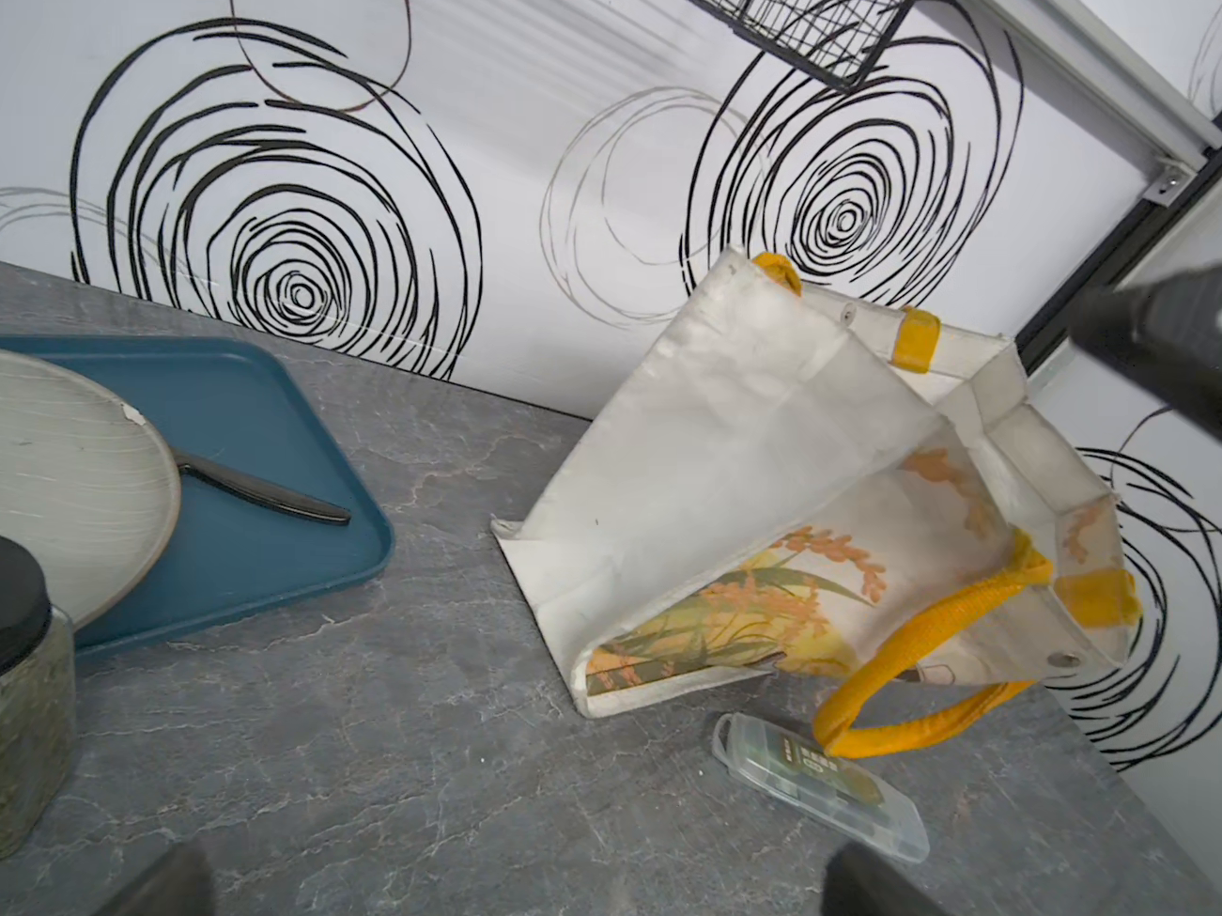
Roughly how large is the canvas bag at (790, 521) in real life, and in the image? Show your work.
Real size: about 34.6 cm
Edge pixels: (544, 638), (1031, 408)
Size in pixels = sqrt((1031 - 544)^2 + (638 - 408)^2) = 539 px
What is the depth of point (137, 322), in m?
0.447
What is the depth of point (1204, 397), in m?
0.197
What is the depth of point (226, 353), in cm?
45.1
